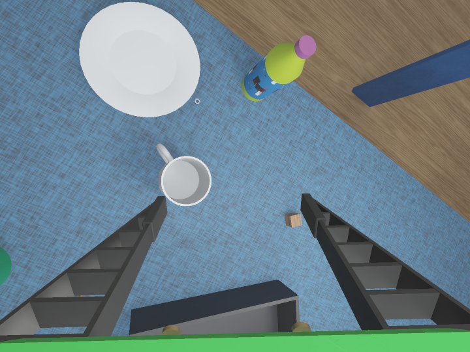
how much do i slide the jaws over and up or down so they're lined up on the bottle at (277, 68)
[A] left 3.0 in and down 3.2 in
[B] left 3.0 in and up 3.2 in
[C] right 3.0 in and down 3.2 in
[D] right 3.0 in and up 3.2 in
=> [D] right 3.0 in and up 3.2 in
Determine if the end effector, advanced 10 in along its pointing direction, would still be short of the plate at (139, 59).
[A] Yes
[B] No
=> [A] Yes
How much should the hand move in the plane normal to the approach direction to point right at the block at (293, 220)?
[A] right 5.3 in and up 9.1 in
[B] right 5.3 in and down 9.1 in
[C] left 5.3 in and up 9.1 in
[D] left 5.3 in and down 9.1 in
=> [B] right 5.3 in and down 9.1 in
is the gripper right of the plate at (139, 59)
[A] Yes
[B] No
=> [A] Yes
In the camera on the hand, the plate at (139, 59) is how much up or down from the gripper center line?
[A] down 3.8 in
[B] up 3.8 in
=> [B] up 3.8 in
